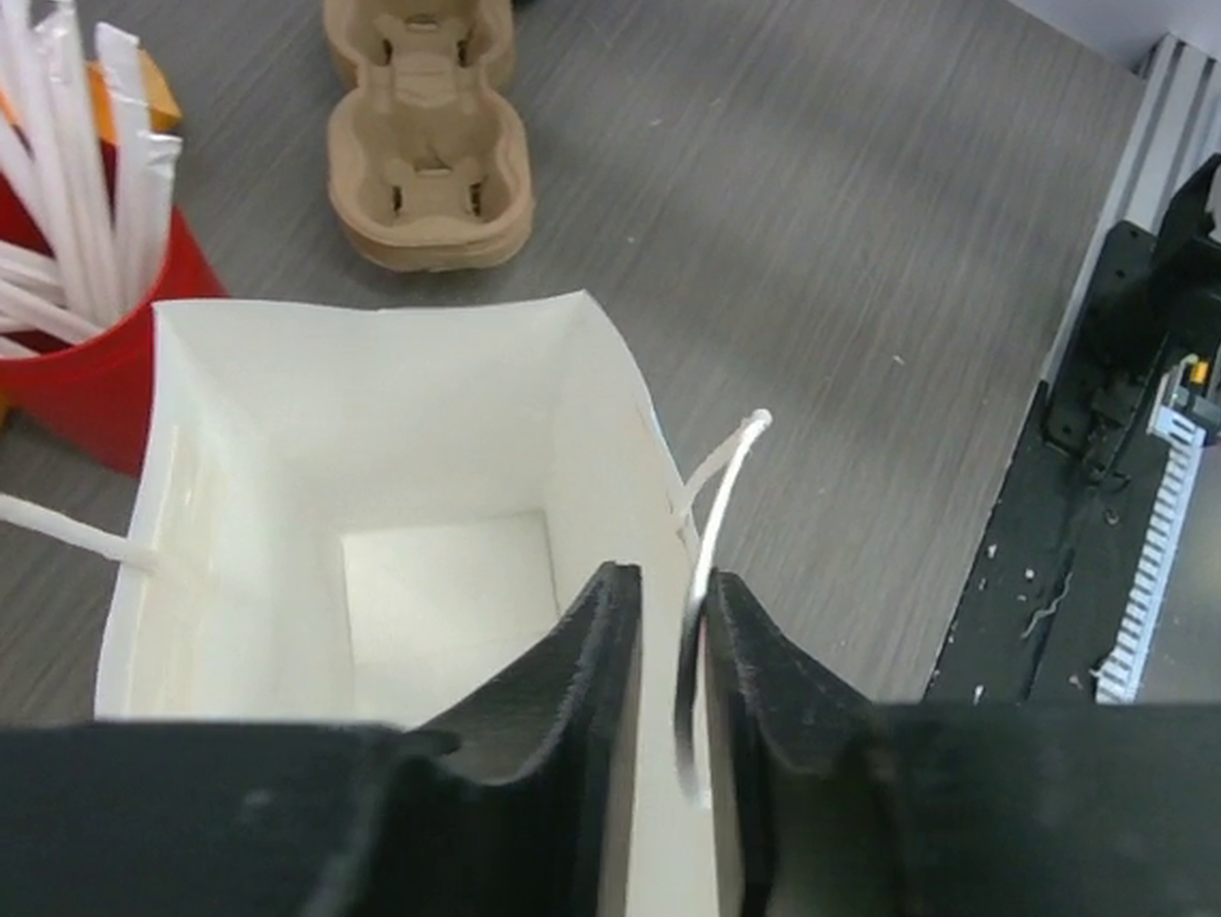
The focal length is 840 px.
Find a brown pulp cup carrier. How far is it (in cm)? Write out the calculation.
Pixel: (431, 181)
Opposite edges: (331, 115), (513, 109)
Apparent size = sqrt((513 - 331)^2 + (115 - 109)^2) = 182 px
Real size: about 9.8 cm
Distance from the camera = focal length * real size / apparent size = 840 * 9.8 / 182 = 45.2 cm
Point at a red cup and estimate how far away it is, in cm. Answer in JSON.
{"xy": [88, 395], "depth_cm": 34.7}
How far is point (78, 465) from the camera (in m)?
0.443
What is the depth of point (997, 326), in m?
0.589
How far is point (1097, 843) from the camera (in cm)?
3.1
